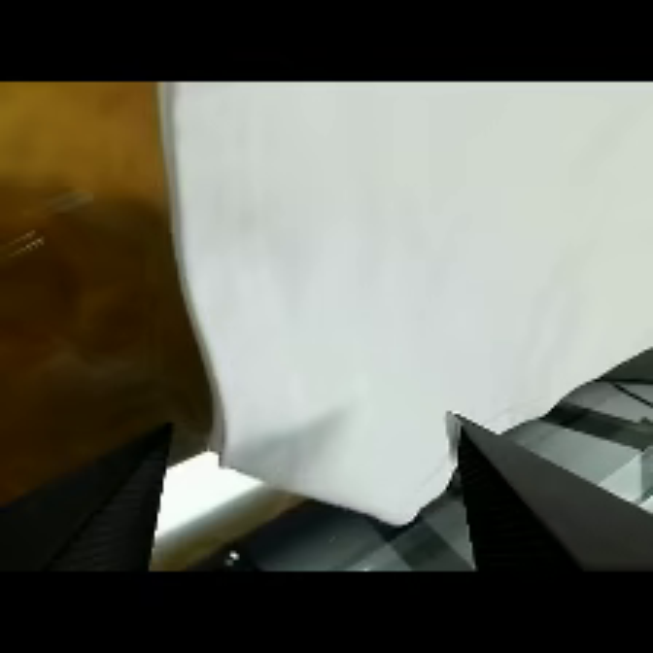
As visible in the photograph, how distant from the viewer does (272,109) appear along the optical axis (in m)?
0.178

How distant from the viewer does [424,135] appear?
0.693 feet

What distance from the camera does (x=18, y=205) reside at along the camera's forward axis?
0.502 ft

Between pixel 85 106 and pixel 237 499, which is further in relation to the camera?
pixel 237 499

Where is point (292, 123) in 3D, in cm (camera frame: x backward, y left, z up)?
(-18.3, 0.3, 5.6)

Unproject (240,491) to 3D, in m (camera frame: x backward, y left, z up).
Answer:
(-0.228, 0.021, -0.050)

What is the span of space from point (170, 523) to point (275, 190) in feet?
0.351

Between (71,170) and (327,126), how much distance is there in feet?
0.230

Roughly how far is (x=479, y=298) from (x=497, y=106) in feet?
0.221

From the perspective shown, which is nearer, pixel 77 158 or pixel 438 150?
pixel 77 158

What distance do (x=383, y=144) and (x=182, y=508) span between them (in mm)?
126

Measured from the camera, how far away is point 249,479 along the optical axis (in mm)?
228

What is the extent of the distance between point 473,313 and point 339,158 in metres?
0.089

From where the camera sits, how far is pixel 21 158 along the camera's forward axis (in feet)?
0.491

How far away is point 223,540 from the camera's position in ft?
0.769

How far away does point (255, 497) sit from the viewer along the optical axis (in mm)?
233

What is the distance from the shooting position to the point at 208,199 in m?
0.177

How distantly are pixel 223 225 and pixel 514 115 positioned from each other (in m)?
0.112

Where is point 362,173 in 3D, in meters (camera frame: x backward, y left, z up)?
(-0.203, -0.017, 0.048)

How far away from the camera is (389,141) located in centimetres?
20.5
